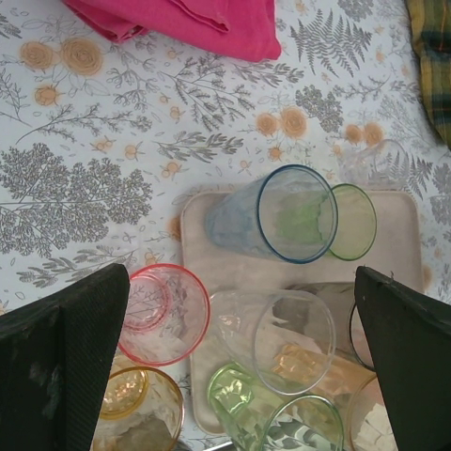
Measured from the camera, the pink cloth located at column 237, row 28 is 0.43 meters away.
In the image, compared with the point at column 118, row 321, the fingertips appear higher.
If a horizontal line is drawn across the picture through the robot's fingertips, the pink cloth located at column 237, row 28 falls above it.
